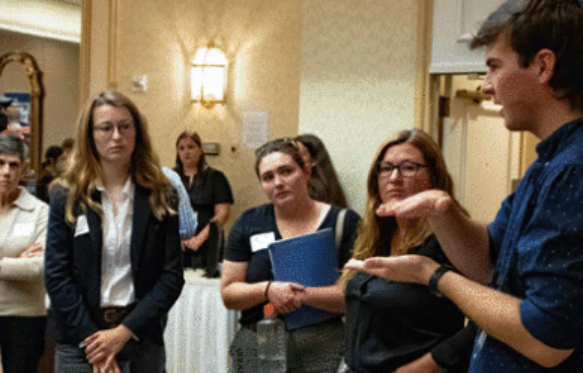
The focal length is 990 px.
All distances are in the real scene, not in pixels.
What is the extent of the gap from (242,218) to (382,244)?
2.29 feet

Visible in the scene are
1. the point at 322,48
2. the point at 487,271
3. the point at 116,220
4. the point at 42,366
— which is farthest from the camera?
the point at 322,48

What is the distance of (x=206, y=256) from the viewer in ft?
21.5

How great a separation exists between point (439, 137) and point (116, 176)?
12.8 feet

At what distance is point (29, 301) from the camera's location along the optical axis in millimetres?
3847

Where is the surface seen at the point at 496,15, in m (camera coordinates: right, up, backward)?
(0.33, 0.27, -1.65)

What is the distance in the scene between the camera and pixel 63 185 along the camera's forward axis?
299cm

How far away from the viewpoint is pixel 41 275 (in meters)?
3.85

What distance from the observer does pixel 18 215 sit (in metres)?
3.99

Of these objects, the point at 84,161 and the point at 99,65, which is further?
the point at 99,65

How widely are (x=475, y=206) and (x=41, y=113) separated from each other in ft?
15.5

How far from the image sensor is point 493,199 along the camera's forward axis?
301 inches

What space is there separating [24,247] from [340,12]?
3.34 m

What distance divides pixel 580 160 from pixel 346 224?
1627 mm

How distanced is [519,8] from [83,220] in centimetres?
166

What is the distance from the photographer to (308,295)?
9.80 feet

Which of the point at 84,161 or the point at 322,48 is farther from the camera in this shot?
the point at 322,48

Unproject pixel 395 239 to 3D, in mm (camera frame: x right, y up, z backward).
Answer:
(279, -145, -2708)

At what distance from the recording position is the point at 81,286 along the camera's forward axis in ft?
9.61

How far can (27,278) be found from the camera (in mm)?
3828

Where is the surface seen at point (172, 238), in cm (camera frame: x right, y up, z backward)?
(-37, -16, -305)

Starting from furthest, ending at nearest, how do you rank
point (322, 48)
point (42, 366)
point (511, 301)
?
point (322, 48), point (42, 366), point (511, 301)

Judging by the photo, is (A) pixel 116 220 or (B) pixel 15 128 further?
(B) pixel 15 128
